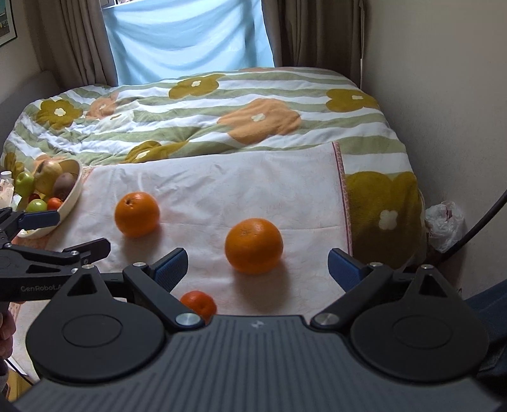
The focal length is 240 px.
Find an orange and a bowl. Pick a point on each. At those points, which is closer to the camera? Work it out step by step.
Orange: pixel (254, 243), depth ≈ 21.4 cm
Bowl: pixel (73, 166), depth ≈ 36.9 cm
Comparison: 21.4 < 36.9
Closer to the camera: orange
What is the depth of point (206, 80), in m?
1.047
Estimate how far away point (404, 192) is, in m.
0.486
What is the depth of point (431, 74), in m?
0.557
